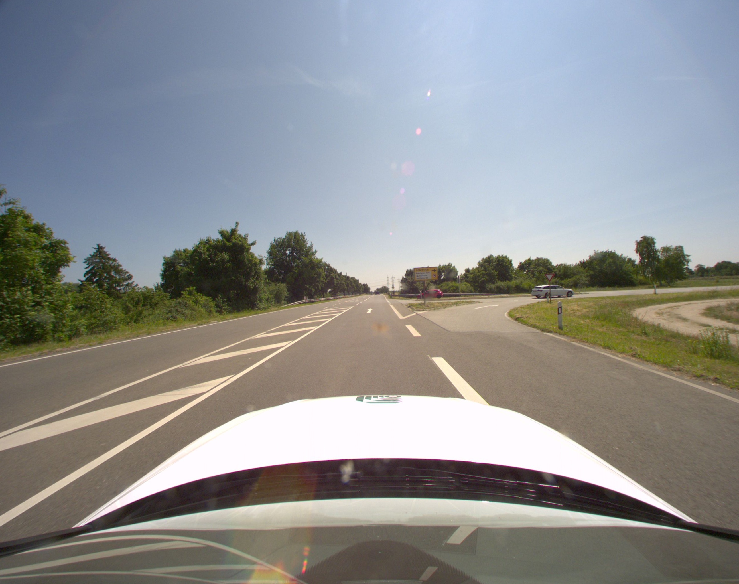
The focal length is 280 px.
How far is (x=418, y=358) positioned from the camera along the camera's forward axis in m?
6.33

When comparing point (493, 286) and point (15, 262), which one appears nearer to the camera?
point (15, 262)

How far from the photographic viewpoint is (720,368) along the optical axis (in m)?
5.11

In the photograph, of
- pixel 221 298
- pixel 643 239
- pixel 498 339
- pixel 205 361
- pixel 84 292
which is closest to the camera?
pixel 205 361

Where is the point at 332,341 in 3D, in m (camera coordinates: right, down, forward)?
(-1.31, 1.57, 8.66)

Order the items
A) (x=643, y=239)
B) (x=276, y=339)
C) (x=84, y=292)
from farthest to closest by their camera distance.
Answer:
(x=643, y=239) > (x=84, y=292) > (x=276, y=339)

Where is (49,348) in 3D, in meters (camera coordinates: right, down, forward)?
(-10.68, 1.87, 9.08)

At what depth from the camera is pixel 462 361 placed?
237 inches

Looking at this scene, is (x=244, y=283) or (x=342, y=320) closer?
(x=342, y=320)

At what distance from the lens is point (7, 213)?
11.3m

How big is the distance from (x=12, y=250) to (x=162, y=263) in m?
37.4

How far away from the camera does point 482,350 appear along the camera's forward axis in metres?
6.92

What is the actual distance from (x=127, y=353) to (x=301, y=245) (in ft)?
131

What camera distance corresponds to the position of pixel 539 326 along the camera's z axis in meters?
10.6

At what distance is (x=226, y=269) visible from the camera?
25.9 metres

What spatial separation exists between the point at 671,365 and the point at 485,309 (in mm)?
15237

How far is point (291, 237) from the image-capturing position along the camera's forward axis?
4556 cm

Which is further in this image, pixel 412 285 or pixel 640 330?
pixel 412 285

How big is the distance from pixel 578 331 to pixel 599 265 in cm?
7033

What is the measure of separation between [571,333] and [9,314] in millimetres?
19156

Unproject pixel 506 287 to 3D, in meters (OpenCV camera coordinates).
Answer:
(30.17, -0.74, 63.46)

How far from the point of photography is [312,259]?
4485cm

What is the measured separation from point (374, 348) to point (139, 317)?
16.5 m
